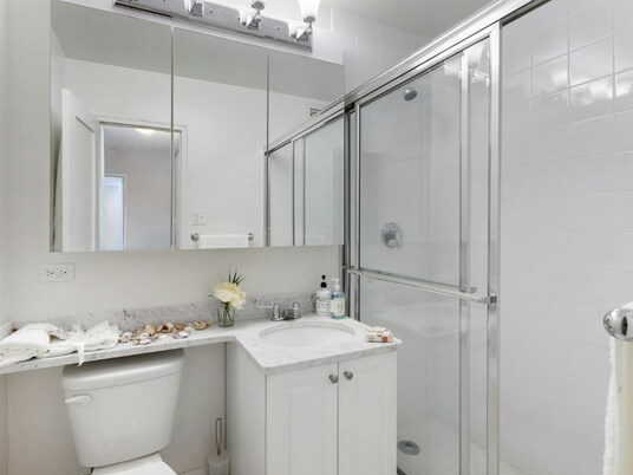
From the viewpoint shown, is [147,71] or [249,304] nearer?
[147,71]

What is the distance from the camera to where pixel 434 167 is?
4.70ft

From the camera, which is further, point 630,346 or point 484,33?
point 484,33

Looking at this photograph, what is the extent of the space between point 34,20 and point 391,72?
4.52 ft

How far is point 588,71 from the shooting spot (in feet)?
5.22

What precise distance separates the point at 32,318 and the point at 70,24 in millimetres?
1119

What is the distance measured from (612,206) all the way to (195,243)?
66.9 inches

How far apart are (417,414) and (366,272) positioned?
0.66 m

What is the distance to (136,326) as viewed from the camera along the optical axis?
1.52 m

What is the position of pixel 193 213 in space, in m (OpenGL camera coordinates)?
(-0.52, 0.10, -1.54)

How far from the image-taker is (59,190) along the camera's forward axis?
52.9 inches

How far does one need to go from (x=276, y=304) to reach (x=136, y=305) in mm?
624

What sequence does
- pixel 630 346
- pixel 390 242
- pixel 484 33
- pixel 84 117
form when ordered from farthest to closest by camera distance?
pixel 390 242, pixel 84 117, pixel 484 33, pixel 630 346

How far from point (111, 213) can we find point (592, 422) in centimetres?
216

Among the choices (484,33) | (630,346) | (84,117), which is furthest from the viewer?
(84,117)

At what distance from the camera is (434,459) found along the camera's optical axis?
1577 millimetres

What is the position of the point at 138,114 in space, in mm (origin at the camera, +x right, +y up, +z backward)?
(-702, 486, -1429)

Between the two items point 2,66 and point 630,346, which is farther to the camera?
point 2,66

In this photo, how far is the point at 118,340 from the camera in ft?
4.45

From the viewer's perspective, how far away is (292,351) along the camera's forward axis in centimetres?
132

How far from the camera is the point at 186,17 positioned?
60.7 inches

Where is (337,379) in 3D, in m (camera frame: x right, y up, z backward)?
(0.07, -0.51, -1.31)

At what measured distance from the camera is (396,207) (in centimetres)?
164
